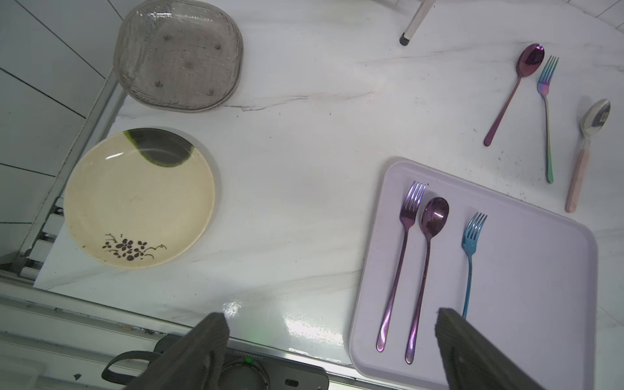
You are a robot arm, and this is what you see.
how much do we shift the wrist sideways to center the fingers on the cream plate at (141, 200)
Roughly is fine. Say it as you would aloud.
left by twenty-one centimetres
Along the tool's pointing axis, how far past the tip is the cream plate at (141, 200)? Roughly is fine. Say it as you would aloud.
sixteen centimetres
